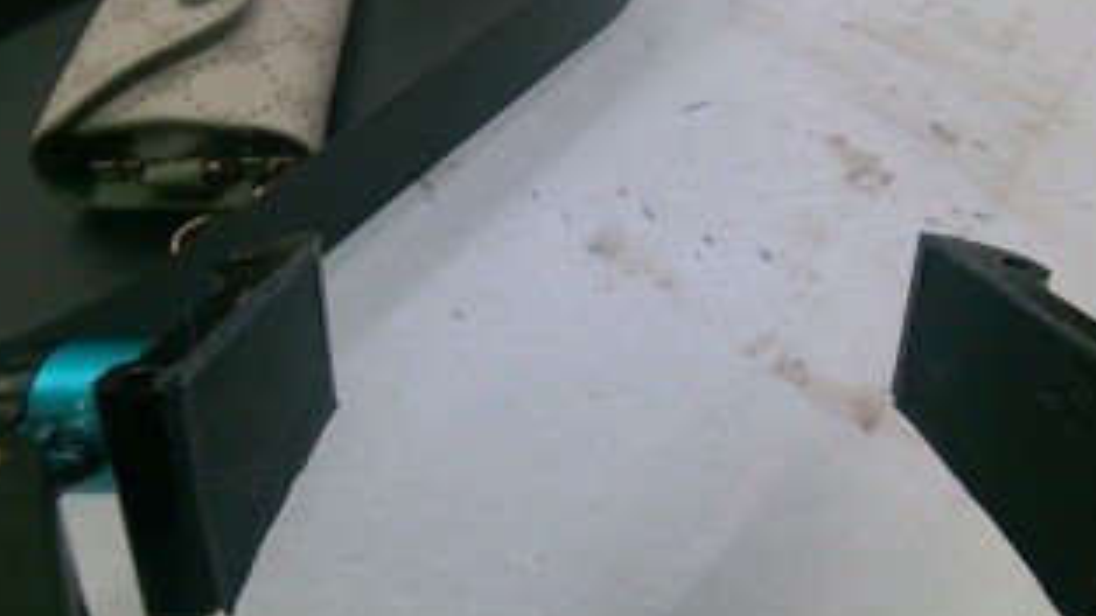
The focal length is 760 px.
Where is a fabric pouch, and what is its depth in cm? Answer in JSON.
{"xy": [187, 106], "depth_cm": 16.9}
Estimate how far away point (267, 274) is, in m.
0.093
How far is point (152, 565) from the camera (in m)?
0.071
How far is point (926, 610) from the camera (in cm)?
13.7
